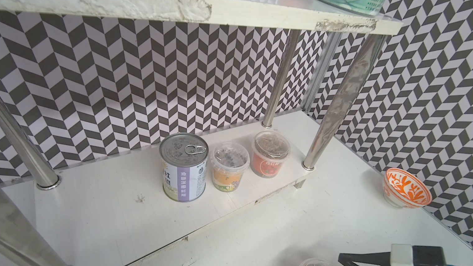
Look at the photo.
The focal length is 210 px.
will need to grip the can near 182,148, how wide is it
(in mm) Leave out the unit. 64
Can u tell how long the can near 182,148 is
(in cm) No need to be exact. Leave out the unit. 11
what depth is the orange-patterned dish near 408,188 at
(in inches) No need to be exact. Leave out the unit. 22
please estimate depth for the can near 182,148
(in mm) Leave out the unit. 325
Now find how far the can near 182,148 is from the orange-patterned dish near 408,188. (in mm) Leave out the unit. 591
